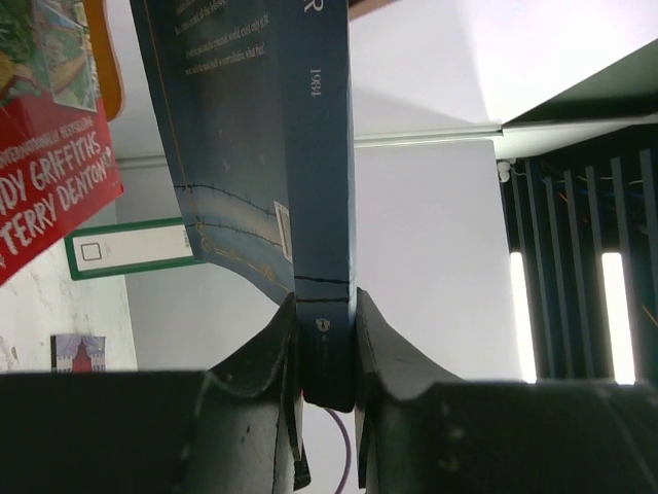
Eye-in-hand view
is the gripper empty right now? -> No, it's holding something.
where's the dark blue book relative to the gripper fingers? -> The dark blue book is between the two gripper fingers.
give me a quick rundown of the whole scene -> A black two-fingered gripper is holding a dark blue book by its lower end. A red book with white lettering is at the left edge, with a green-edged white item and a small picture of a castle-like shape nearby. Pale surfaces fill the middle, and there are dark slats and two bright strip lights on the right.
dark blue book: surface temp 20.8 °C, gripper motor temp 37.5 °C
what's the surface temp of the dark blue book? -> The dark blue book's surface temp is 20.8 °C.
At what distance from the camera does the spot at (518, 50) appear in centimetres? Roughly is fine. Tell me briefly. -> The distance between the lens and the spot at (518, 50) is 61 cm.
